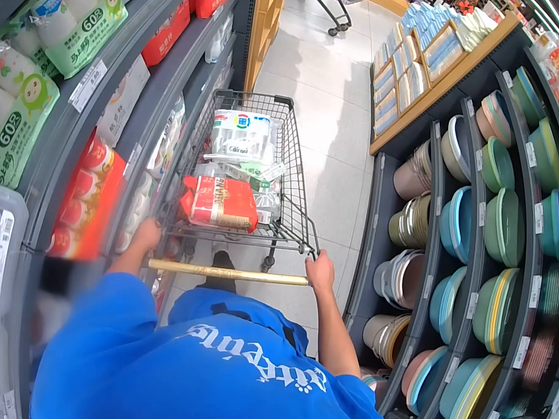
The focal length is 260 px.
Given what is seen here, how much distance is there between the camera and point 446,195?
1205mm

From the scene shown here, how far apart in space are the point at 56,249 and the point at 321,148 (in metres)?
1.85

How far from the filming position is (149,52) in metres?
0.63

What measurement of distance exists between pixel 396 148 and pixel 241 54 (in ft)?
4.12

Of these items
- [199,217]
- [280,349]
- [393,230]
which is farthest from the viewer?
[393,230]

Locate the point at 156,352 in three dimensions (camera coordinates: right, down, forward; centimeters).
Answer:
(-13.9, 17.0, 24.1)

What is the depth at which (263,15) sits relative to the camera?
1.14 metres

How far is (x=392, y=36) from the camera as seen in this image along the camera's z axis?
1910 millimetres

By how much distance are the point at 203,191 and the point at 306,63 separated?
1.99 meters

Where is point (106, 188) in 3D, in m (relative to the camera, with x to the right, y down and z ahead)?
(-0.405, -0.055, 0.504)

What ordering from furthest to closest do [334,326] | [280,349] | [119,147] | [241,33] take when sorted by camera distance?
1. [241,33]
2. [119,147]
3. [334,326]
4. [280,349]

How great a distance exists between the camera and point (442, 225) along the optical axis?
3.662ft

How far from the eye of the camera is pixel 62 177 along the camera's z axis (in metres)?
0.30

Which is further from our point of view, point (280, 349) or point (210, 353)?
point (280, 349)

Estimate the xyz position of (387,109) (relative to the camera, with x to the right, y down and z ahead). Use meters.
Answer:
(0.924, -0.822, 1.886)

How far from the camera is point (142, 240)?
0.59 metres

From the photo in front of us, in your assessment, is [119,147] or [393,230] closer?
[119,147]

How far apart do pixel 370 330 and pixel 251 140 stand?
1363 mm

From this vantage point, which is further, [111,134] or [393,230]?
[393,230]

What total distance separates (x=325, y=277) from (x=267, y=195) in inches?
19.39

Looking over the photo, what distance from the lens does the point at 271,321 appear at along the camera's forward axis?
0.57 metres

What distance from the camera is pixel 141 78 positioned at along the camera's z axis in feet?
2.02

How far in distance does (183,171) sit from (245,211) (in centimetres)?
57.8
